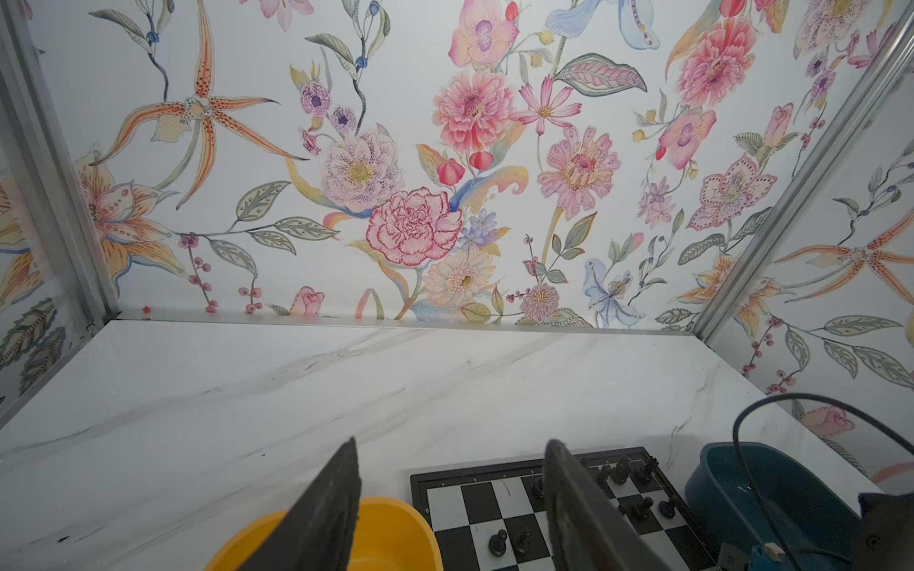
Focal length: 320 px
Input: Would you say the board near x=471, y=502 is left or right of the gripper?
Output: right
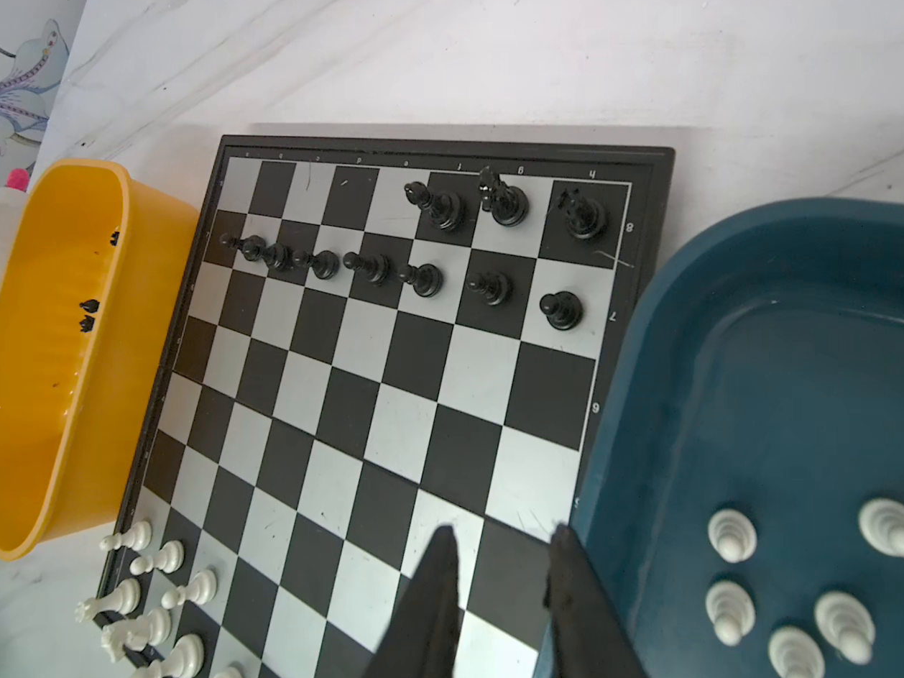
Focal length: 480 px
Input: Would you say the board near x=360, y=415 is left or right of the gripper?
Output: left
